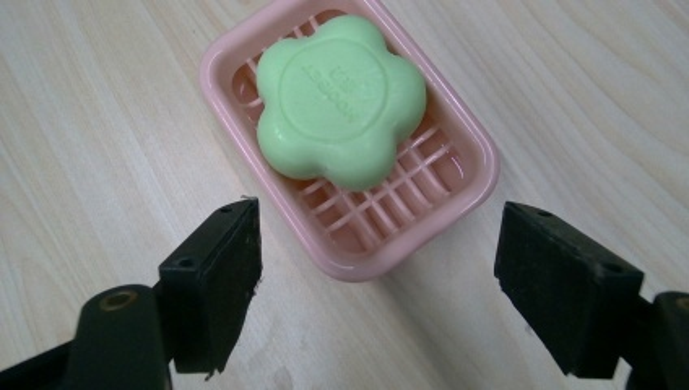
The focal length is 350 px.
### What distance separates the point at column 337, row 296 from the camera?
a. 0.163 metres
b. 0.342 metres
a

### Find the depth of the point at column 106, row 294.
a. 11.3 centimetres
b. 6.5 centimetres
b

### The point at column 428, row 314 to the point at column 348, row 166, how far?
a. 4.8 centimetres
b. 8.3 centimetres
b

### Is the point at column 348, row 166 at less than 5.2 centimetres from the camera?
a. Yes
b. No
b

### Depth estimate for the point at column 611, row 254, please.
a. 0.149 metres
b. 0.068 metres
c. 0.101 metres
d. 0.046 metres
b

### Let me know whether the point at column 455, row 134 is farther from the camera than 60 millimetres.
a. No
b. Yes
b

